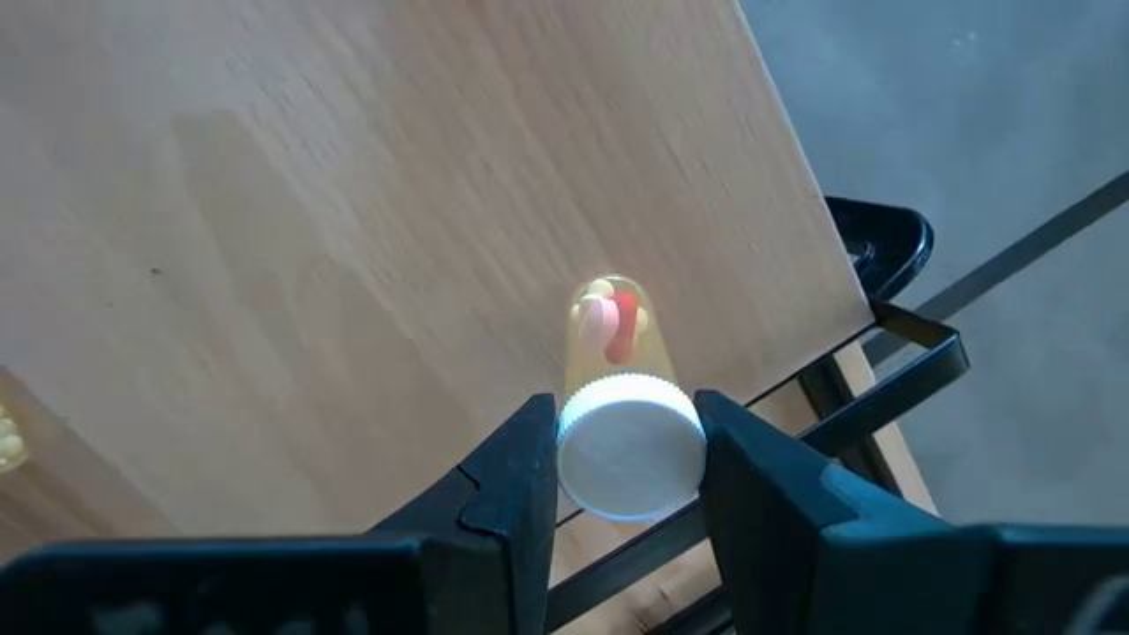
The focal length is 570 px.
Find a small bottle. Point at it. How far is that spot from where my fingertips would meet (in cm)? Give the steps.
Where the fingertips would meet: at (632, 415), depth ≈ 10.9 cm
Small bottle: at (628, 438), depth ≈ 8.7 cm
Forward = object depth − fingertip depth = 8.7 − 10.9 = -2.2 cm
Right of the fingertips ≈ -0.3 cm
Down from the fingertips ≈ 0.0 cm
Total distance = √(forward² + right² + down²) = √((-2.2)² + (-0.3)² + 0.0²) = 2.2 cm
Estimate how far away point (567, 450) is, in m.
0.088
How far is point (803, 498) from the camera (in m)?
0.066
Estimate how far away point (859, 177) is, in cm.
123.9
